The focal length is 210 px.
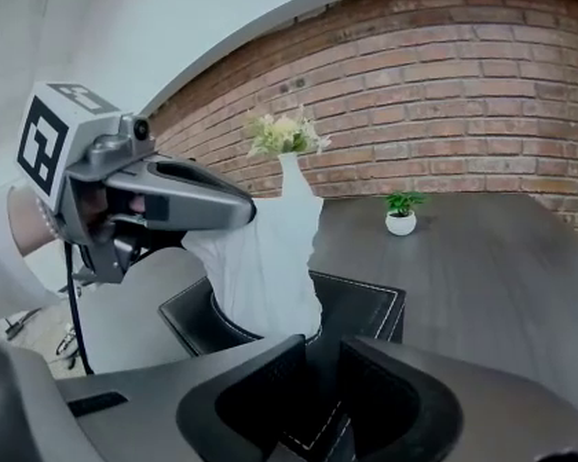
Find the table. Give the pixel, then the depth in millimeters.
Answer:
(511, 288), 179 millimeters

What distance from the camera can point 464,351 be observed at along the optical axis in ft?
0.484

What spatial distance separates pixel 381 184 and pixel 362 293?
0.612 metres

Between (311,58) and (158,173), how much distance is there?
0.733m

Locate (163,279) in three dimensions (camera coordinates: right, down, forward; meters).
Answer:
(-0.328, 0.123, 0.507)

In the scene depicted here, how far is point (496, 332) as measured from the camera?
0.476ft

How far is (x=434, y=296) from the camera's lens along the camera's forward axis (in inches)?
9.01

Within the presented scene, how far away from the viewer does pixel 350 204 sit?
2.193ft

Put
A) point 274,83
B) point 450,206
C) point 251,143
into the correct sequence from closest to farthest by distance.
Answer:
point 450,206
point 274,83
point 251,143

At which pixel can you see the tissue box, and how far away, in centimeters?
(364,305), 13.9 centimeters

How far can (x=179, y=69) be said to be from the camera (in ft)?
2.445

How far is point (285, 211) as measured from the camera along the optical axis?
0.158 meters

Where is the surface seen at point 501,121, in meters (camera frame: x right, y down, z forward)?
(0.603, -0.333, 0.370)

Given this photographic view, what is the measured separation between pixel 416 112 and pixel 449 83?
0.136 metres

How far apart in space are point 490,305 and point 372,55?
72.7 centimetres

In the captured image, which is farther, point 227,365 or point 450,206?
point 450,206

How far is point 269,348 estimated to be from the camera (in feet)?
0.310

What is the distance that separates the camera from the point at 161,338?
30.3 cm

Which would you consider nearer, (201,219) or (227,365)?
(227,365)
